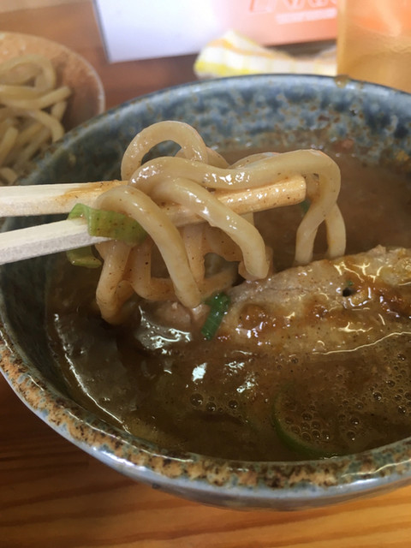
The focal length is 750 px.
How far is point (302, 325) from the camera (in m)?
0.253
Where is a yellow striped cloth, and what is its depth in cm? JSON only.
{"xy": [257, 59], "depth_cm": 38.0}
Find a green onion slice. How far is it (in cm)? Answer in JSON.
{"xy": [104, 229], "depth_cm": 21.8}
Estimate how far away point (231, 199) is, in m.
0.226
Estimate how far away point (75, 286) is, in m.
0.276
